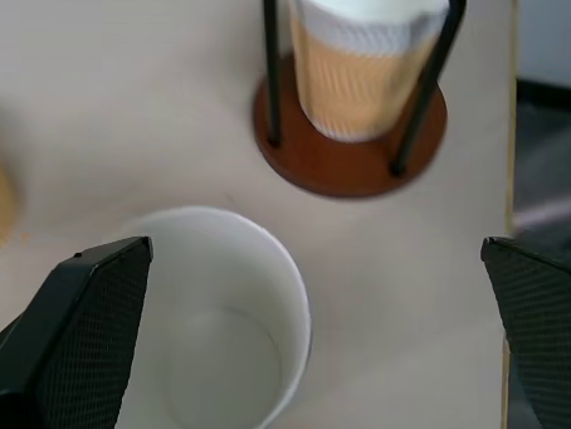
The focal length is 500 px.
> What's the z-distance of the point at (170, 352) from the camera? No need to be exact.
0.23 metres
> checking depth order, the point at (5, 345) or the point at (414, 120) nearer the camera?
the point at (5, 345)
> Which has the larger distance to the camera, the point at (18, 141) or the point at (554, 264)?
the point at (18, 141)
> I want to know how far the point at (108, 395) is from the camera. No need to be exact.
0.08 metres
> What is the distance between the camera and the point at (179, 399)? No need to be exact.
0.22 metres
